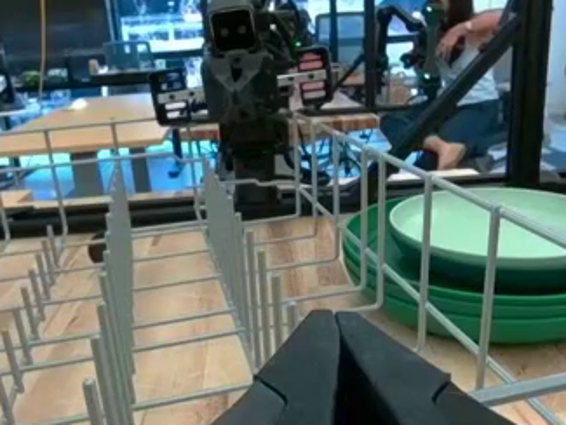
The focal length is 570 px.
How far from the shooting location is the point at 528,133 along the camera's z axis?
0.748 metres

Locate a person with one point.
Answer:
(460, 51)

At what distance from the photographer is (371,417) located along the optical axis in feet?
0.242

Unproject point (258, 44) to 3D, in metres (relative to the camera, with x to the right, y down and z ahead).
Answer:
(-0.024, -0.163, 0.556)

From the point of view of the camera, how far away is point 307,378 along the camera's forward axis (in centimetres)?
7.4

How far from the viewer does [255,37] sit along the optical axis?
54.8cm

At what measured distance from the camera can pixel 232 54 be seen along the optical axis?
0.550 metres

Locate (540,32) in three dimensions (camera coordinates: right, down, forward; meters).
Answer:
(0.318, -0.222, 0.705)

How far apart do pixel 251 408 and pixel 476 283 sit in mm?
417

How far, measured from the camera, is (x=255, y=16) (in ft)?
1.785

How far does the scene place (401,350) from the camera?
8.4 cm

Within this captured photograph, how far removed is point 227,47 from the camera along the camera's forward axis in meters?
0.554

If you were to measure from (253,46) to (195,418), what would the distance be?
1.174ft
